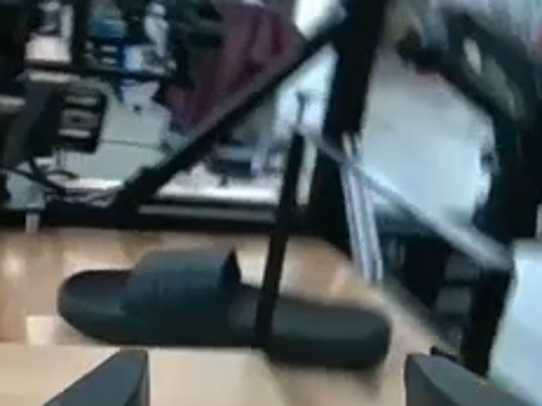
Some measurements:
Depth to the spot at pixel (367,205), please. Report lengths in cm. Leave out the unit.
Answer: 78.9
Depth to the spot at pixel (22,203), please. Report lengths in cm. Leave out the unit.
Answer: 72.6
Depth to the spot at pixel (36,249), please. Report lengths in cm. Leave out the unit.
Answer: 67.1
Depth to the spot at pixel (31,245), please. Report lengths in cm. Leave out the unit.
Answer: 68.2
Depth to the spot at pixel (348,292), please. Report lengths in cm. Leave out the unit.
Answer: 69.8
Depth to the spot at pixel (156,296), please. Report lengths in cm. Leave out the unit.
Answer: 52.7
